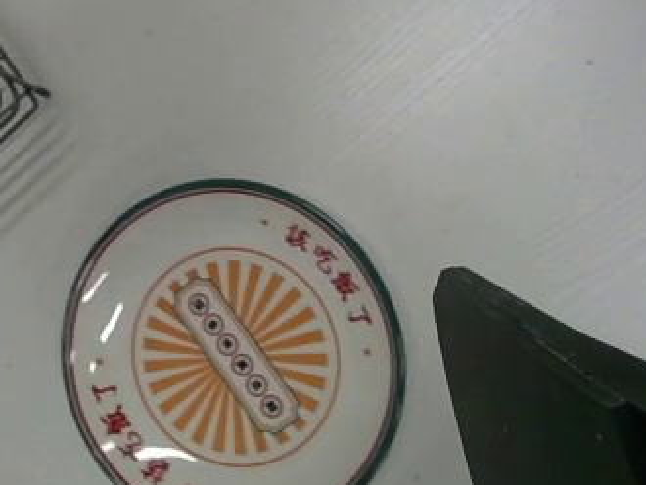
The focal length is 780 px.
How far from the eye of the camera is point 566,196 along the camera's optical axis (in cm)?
41.8

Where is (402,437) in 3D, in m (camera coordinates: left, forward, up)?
(-0.042, 0.438, -0.106)

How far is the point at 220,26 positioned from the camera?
449 millimetres

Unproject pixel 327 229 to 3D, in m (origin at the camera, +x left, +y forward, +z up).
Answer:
(-0.002, 0.431, 0.007)

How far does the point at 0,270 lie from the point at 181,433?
0.156 metres

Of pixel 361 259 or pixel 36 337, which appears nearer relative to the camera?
pixel 361 259

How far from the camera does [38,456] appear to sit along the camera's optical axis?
1.574 ft

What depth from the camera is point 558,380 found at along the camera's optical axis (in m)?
0.096

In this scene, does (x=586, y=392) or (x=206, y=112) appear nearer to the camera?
(x=586, y=392)

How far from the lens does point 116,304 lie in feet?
1.501

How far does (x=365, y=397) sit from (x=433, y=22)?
0.690 feet

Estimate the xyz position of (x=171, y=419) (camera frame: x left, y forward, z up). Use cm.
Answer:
(9.0, 45.6, -10.4)

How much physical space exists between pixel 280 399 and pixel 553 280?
0.529 feet

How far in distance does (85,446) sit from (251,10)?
0.931 ft

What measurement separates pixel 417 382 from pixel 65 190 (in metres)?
0.240

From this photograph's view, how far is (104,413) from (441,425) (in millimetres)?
194

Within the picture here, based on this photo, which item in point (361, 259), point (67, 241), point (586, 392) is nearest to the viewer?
point (586, 392)

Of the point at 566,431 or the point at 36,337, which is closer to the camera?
the point at 566,431

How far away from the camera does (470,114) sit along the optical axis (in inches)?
16.76

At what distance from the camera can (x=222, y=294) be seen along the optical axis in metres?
0.448

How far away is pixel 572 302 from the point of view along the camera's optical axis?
1.376 ft

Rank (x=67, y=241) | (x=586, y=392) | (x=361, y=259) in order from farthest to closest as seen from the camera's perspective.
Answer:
(x=67, y=241), (x=361, y=259), (x=586, y=392)

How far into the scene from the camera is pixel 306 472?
44.5 cm
